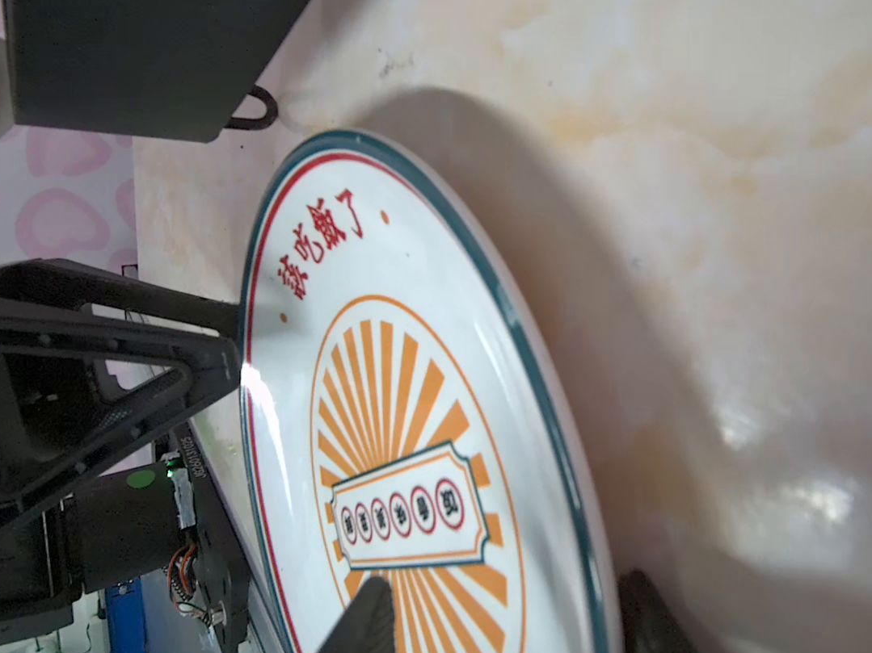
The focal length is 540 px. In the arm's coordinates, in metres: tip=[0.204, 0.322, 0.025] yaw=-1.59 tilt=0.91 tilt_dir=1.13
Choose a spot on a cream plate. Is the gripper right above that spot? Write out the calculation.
Cream plate: pixel (416, 466)
Spot straight below the gripper: (553, 578)
Gap right in the picture: about -0.054 m
Gap up in the picture: about 0.002 m
Picture right, in the arm's axes = (cos(yaw), sin(yaw)) = (cos(-1.59), sin(-1.59)) = (-0.019, -1.000)
Picture up, in the arm's axes = (-sin(yaw), cos(yaw)) = (1.000, -0.019)
Move = gap right * picture right + gap up * picture up = -0.054 * (-0.019, -1.000) + 0.002 * (1.000, -0.019) = (0.003, 0.054) m
Target = tip + move = (0.204, 0.322) + (0.003, 0.054) = (0.207, 0.376) m
Length of the move = sqrt(0.003^2 + 0.054^2) = 0.054 m
Lined up (within 0.02 m)? 0.054 >= 0.02, so no
